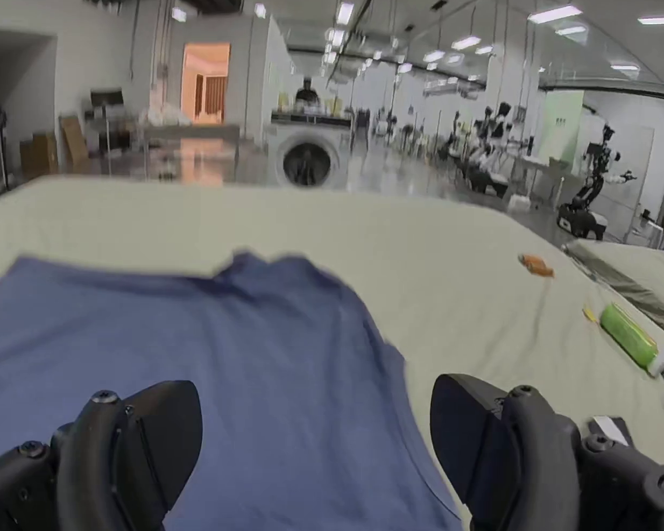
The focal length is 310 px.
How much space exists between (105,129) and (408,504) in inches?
266.05

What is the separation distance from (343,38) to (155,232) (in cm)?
864.3

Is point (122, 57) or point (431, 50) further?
point (431, 50)

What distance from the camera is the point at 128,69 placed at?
183.87 inches

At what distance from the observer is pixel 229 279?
0.443 meters

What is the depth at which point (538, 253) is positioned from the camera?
0.769 meters

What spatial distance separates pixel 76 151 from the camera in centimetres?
388.8

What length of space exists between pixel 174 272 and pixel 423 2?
9.694 metres

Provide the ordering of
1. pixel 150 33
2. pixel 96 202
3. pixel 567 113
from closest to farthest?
1. pixel 96 202
2. pixel 567 113
3. pixel 150 33

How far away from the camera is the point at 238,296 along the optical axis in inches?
17.20

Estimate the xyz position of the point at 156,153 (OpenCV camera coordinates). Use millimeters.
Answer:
(-3486, -2177, 5125)

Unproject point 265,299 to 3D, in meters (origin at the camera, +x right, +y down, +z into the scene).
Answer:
(-0.097, 0.050, 0.437)

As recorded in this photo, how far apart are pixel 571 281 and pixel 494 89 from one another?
23.753 ft

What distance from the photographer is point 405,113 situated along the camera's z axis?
7.343m

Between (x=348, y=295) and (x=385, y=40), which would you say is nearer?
(x=348, y=295)

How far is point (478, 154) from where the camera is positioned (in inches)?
195.16

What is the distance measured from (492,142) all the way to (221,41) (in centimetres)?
602.1

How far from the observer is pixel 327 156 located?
84.61 inches

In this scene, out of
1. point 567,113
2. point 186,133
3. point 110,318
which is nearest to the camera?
point 110,318

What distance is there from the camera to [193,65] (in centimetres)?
557.1

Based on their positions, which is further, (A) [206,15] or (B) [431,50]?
(B) [431,50]

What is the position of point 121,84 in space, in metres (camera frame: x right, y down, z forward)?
(-4.572, -3.849, 4.775)

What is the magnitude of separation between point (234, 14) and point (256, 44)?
0.950 m
